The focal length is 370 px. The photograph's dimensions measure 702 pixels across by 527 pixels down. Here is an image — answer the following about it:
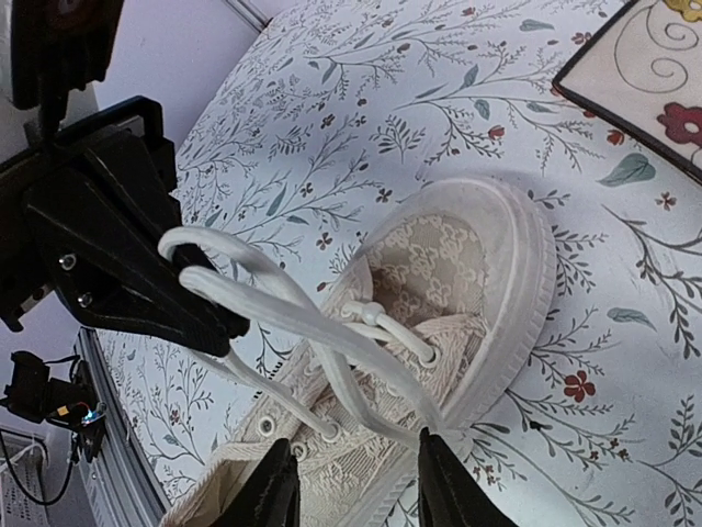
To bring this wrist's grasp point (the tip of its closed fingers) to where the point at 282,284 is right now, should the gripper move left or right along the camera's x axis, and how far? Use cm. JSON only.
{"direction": "left", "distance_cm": 1.8}

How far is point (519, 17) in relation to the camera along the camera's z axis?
24.8cm

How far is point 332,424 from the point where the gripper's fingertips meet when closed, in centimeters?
4.5

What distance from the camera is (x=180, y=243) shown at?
9.4cm

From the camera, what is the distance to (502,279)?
0.438 ft

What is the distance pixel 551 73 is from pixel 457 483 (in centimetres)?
25.4

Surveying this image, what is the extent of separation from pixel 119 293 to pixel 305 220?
0.608ft

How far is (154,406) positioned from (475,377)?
13.13 inches

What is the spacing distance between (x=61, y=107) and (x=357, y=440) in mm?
155

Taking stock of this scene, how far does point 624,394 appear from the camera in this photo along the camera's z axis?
124 mm

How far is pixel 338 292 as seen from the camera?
17.6cm

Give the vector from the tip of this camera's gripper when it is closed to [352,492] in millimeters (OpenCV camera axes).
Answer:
(-1, 36, 32)

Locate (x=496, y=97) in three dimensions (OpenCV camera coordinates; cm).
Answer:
(10.0, -11.4, 23.0)

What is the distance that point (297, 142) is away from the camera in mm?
353

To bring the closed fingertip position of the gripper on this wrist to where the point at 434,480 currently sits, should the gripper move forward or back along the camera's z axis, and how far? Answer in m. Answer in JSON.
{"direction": "back", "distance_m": 0.021}

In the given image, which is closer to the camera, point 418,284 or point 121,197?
point 121,197

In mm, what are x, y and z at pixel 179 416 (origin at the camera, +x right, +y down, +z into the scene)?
(-157, 140, 294)

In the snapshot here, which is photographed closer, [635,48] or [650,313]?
[650,313]

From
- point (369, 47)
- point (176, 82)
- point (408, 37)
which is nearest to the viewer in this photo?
point (408, 37)

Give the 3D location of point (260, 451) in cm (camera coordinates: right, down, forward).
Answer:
(-3.6, 7.4, 12.9)

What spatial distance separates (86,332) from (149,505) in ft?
1.417

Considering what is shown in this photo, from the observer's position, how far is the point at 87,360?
50.7 cm

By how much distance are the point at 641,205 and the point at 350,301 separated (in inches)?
6.05

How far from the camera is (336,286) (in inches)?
7.11

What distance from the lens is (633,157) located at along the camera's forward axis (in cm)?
15.7

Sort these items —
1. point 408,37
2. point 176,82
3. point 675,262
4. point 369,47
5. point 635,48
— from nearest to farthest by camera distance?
point 675,262 < point 635,48 < point 408,37 < point 369,47 < point 176,82

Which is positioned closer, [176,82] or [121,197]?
[121,197]
